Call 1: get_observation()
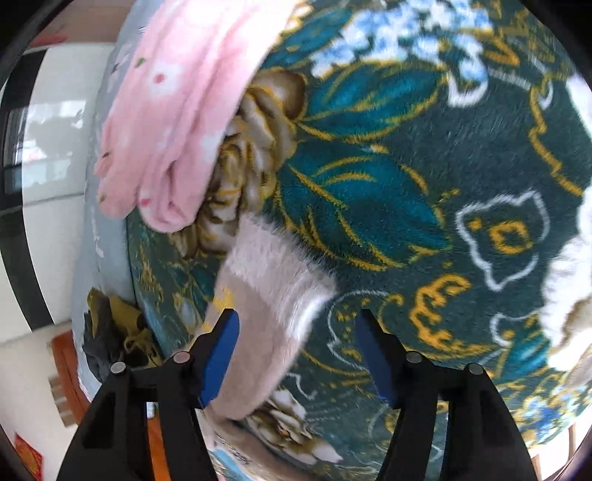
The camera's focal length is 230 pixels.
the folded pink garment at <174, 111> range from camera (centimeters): 12.7
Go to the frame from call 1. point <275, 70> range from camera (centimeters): 12.7
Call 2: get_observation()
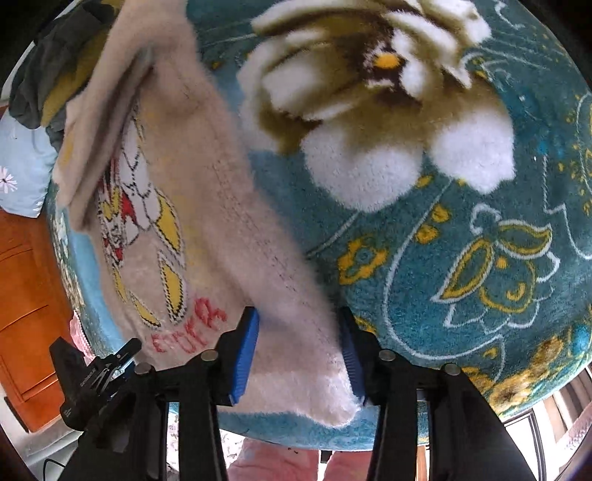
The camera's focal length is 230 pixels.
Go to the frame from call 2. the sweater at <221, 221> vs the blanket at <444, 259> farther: sweater
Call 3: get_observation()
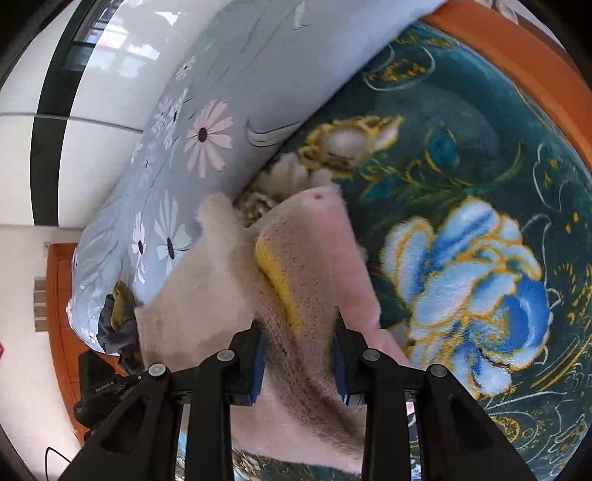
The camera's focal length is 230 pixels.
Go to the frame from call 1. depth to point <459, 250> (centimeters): 9.0
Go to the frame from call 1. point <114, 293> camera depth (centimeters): 45.3
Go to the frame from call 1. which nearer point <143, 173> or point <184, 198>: point <143, 173>
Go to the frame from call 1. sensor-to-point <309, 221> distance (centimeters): 13.8
